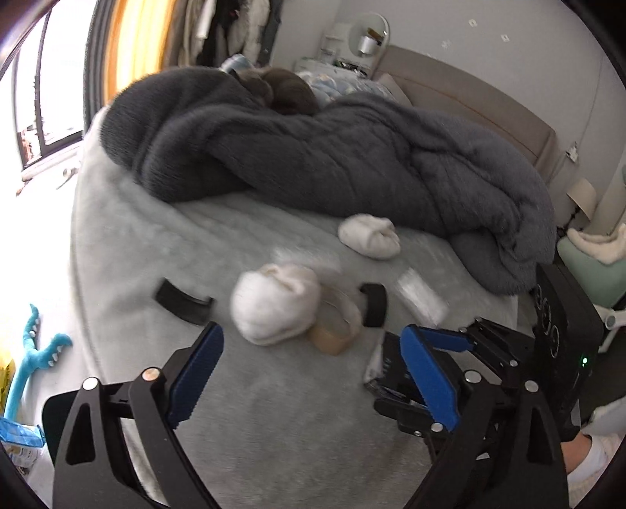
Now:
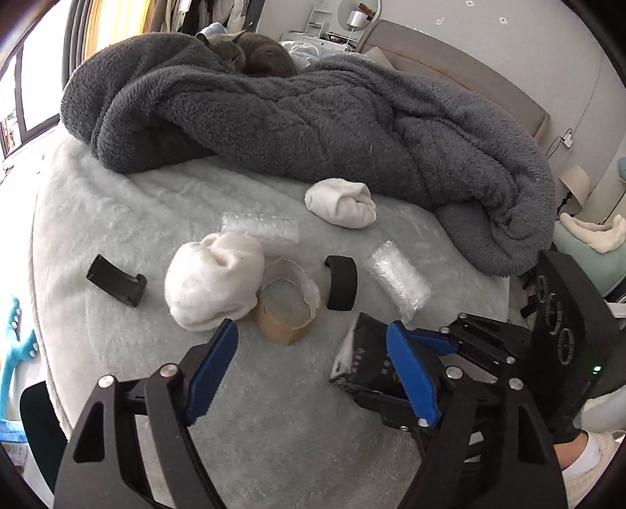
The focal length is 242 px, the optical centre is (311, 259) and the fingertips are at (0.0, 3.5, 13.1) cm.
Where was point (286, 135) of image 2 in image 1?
[321, 175]
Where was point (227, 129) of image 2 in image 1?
[271, 169]
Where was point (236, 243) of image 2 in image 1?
[300, 273]
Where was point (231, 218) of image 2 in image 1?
[283, 250]
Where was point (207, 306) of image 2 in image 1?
[279, 324]
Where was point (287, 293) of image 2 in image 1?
[331, 314]
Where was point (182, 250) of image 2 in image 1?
[249, 277]
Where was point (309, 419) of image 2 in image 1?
[353, 414]
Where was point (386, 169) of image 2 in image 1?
[406, 204]
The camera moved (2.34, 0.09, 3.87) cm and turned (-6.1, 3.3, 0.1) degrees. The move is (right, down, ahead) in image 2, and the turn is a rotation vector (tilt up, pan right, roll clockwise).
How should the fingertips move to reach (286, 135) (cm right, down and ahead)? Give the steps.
Match in image 1: (321, 175)
Lens distortion: too large to triangulate
Depth by eye: about 24.4 cm
Right of the camera: about -2.8 cm
Down from the camera: about -13.9 cm
From the fingertips = (right, down, depth) - fingertips = (-2.8, -13.9, 24.4) - (0.0, 3.5, 13.1) = (-2.8, -17.4, 11.3) cm
Is that point where the fingertips would close? no
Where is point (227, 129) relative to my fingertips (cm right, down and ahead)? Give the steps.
Match in image 1: (271, 169)
Lens distortion: too large to triangulate
Depth by eye: about 21.1 cm
Right of the camera: about -8.6 cm
Down from the camera: about -13.4 cm
From the fingertips = (right, down, depth) - fingertips = (-8.6, -13.4, 21.1) - (0.0, 3.5, 13.1) = (-8.6, -16.9, 8.0) cm
Is that point where the fingertips would close? no
